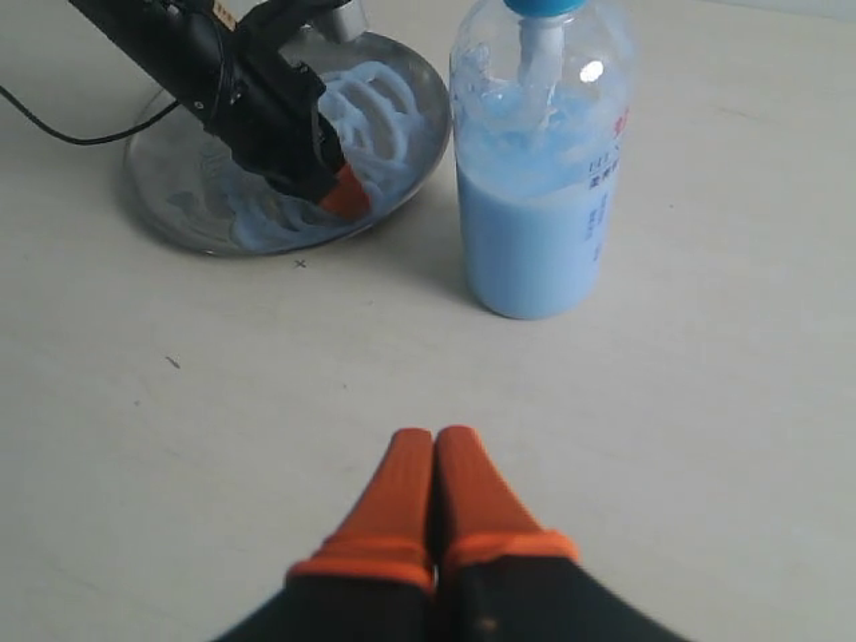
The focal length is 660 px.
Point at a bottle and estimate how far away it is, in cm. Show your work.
Pixel: (535, 174)
Opposite edges: (456, 159), (619, 159)
Size in pixels = 619 - 456 = 163 px
True size ~ 8.0 cm
Depth = focal length * true size / size in pixels = 660 * 8.0 / 163 = 32.4 cm
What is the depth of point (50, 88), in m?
0.615
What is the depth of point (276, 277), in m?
0.461
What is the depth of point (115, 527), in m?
0.373
